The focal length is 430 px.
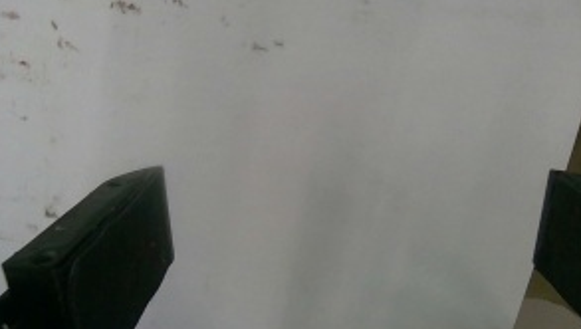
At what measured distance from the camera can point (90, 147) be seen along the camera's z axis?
229 mm

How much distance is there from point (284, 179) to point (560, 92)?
142mm

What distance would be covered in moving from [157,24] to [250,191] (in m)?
0.095

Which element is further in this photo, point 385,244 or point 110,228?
point 385,244

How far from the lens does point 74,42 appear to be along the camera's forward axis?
219mm

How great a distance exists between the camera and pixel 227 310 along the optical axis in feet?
0.786

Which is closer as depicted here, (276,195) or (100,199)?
(100,199)

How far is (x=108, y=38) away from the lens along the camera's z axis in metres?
0.217

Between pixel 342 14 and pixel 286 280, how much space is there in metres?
0.140

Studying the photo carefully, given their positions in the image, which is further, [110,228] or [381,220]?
[381,220]

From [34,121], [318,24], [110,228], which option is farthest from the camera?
[34,121]

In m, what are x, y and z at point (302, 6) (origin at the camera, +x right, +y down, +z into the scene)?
(0.006, -0.076, 0.205)

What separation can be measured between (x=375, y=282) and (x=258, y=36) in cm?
14.1

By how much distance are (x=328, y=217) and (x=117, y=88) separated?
0.412 feet

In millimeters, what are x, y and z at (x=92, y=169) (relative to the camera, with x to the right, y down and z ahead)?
(-104, 3, 231)

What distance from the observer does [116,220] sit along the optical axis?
2.90 inches

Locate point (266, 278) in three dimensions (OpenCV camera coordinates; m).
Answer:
(-0.013, 0.061, 0.234)

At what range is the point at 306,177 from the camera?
22.1 cm

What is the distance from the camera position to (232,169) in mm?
224

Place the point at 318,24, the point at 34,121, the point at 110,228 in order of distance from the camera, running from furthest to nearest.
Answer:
the point at 34,121
the point at 318,24
the point at 110,228

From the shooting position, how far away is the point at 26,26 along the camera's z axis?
220 mm

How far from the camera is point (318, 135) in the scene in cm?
21.6

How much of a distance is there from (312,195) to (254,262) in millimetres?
49
